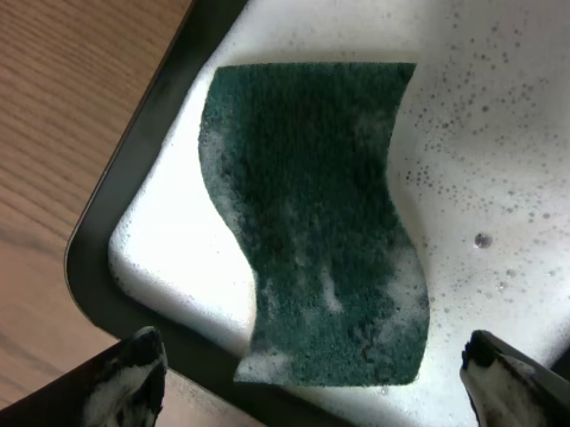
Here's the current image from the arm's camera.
est. distance the green sponge at (317, 225) to the foamy white dish at (549, 141) ... 99mm
est. distance pixel (406, 173) to pixel (432, 407) ... 111mm
est. distance pixel (489, 183) to pixel (553, 23) ... 64mm
est. distance pixel (315, 52) to pixel (4, 30) ... 134mm
farther object (the foamy white dish at (549, 141) | pixel (432, 407)) ... pixel (432, 407)
depth to the green sponge at (317, 225) ... 147mm
